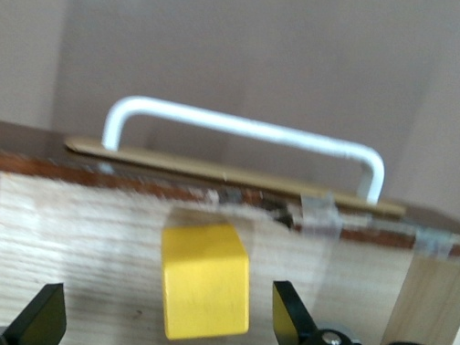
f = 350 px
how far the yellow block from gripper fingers 37 millimetres
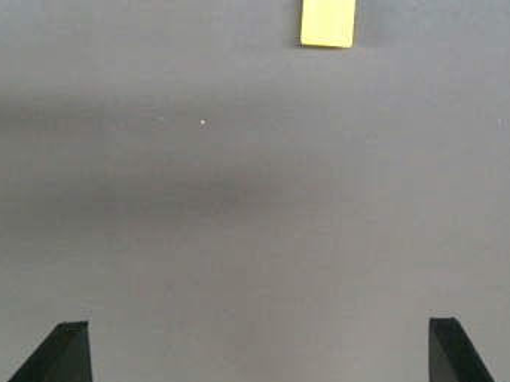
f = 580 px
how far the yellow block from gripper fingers 433 millimetres
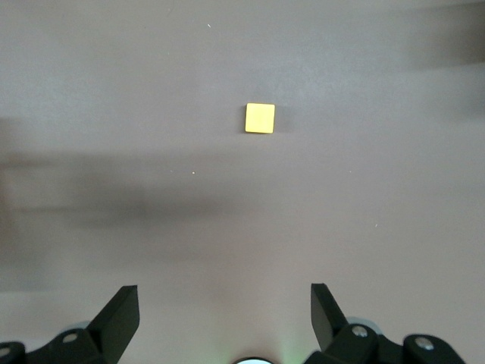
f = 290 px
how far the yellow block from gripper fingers 414 millimetres
